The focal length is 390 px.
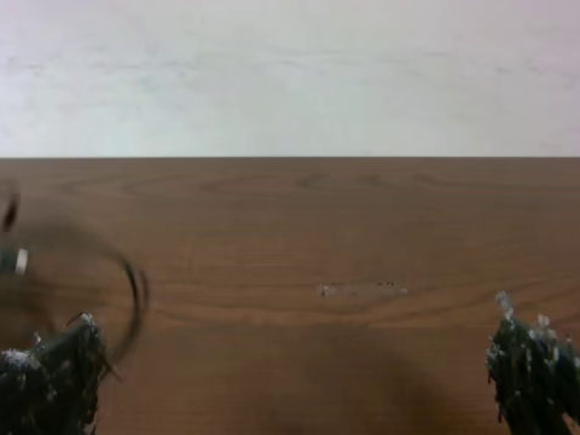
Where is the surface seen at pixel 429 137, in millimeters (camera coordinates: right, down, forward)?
(214, -123, 601)

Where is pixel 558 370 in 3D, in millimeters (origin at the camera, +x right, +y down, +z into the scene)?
(49, 28, 72)

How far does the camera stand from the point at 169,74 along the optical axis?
1.835 ft

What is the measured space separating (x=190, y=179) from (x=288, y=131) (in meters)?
0.165

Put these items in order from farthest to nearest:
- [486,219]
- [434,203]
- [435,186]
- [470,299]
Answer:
[435,186]
[434,203]
[486,219]
[470,299]

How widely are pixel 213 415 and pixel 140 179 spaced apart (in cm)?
38.7

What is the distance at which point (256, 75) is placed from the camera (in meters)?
0.559

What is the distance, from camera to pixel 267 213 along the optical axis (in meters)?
0.475

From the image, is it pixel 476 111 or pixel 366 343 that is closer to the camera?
pixel 366 343

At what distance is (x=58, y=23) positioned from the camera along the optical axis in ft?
1.730

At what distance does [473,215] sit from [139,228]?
39.1 cm

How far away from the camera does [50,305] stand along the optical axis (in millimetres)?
343

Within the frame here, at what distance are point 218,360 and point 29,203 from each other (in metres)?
0.371

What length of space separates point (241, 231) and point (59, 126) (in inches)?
14.84

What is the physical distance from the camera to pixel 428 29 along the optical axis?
1.720 ft

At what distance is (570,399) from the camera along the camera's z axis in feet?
0.218

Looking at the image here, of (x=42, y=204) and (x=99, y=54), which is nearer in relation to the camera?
(x=42, y=204)

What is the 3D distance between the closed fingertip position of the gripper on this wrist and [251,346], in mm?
222

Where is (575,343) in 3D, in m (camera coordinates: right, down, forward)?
(0.222, 0.098, 0.304)

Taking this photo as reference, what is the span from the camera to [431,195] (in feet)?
1.677

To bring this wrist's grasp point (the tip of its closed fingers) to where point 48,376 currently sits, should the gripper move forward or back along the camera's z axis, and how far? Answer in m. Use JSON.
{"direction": "back", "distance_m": 0.019}

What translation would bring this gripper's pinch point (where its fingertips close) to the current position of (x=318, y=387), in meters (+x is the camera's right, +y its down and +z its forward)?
(0.021, 0.084, 0.179)

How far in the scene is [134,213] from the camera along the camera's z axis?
0.478 metres

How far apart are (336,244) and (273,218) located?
8.7 cm

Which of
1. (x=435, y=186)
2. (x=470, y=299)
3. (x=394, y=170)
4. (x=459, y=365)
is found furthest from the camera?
(x=394, y=170)

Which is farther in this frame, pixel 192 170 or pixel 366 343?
pixel 192 170

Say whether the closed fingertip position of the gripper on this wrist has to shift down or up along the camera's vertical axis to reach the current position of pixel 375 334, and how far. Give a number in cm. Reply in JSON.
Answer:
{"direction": "down", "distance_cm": 5.9}
